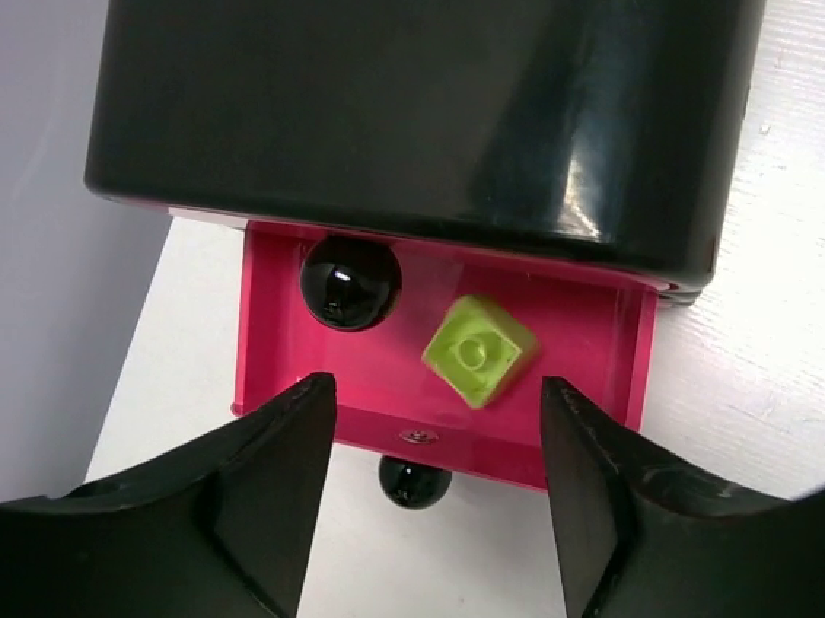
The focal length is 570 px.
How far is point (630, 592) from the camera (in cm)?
7.1
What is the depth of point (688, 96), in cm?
11.3
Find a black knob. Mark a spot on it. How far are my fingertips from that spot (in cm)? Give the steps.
Where the fingertips would meet: at (434, 388), depth ≈ 14.9 cm
Black knob: at (352, 277), depth ≈ 16.7 cm
Ahead = object depth − fingertip depth = 16.7 − 14.9 = 1.8 cm
Right of the fingertips ≈ -2.5 cm
Down from the fingertips ≈ -3.0 cm
Distance = √(ahead² + right² + down²) = √(1.8² + (-2.5)² + (-3.0)²) = 4.3 cm
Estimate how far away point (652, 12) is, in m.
0.115
